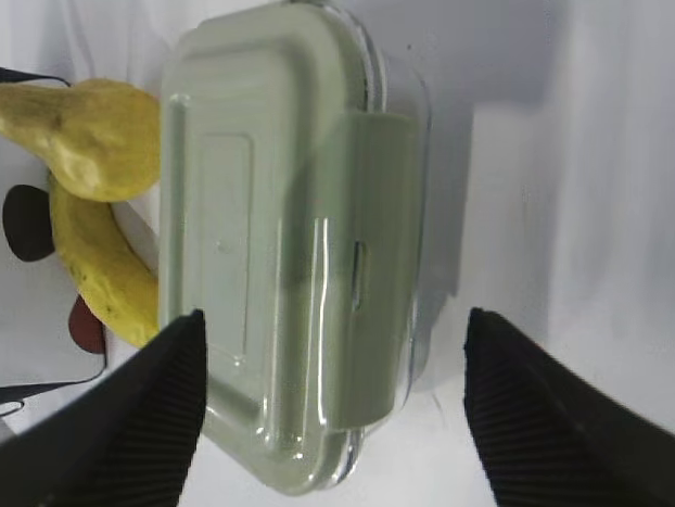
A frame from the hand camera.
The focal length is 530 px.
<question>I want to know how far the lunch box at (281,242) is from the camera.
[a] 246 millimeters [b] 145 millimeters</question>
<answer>b</answer>
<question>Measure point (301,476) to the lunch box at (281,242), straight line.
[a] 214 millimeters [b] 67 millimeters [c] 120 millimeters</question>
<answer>b</answer>
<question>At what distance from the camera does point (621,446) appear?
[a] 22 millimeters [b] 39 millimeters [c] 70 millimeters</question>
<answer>c</answer>
